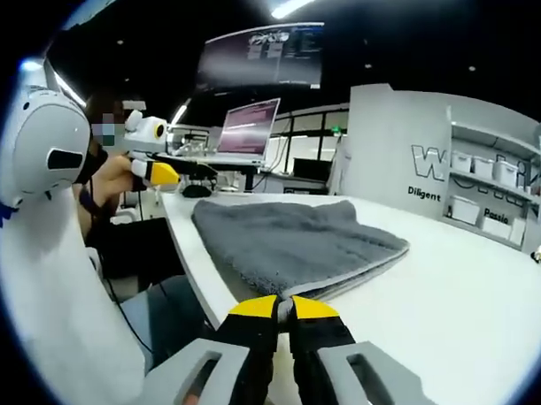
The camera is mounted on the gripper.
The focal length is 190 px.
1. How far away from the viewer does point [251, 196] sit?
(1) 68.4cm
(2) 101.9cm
(1) 68.4cm
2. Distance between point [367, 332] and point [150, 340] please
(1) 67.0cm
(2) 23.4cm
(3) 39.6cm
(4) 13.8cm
(3) 39.6cm
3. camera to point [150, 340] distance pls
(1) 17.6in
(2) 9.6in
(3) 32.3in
(2) 9.6in
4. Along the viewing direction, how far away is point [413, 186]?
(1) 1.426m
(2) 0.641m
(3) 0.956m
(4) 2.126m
(4) 2.126m
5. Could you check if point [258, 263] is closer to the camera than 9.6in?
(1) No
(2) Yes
(2) Yes
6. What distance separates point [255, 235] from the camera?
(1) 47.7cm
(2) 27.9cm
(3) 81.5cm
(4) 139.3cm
(2) 27.9cm
